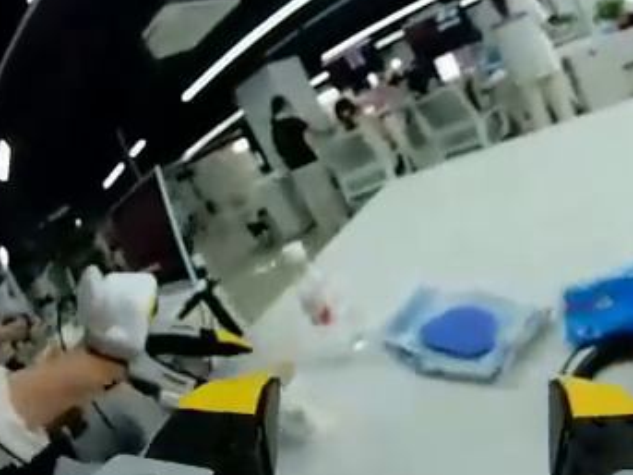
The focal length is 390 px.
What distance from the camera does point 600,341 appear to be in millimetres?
294

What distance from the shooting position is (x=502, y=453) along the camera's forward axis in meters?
0.272

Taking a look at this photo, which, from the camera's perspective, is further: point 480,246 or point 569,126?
point 569,126

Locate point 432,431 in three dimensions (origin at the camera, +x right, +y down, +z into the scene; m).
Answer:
(0.104, 0.196, 0.343)

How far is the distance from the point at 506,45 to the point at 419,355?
264.7 cm

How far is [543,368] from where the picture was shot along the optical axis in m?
0.324

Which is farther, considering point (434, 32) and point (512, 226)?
point (434, 32)

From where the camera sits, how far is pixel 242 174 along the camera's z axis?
5.378m

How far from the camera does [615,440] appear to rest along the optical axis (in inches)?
2.30

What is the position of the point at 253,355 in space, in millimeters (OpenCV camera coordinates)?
(-125, 223, 715)

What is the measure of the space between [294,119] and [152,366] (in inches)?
136.25

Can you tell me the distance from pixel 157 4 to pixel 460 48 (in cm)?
265.3

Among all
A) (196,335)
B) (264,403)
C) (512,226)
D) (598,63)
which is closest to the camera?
(264,403)

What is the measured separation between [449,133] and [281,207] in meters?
2.258

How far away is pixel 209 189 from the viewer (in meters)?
5.391

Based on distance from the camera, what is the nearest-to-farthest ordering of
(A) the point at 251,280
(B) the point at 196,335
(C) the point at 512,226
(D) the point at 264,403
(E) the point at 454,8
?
(D) the point at 264,403
(B) the point at 196,335
(C) the point at 512,226
(E) the point at 454,8
(A) the point at 251,280

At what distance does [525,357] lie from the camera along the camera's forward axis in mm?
353

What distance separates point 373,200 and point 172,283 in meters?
0.713

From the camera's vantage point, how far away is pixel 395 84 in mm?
3693

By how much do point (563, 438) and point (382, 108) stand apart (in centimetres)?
382.6

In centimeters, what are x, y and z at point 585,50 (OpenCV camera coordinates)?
(207.8, -147.5, 228.2)

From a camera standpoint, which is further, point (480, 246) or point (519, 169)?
point (519, 169)

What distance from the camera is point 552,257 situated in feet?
1.522
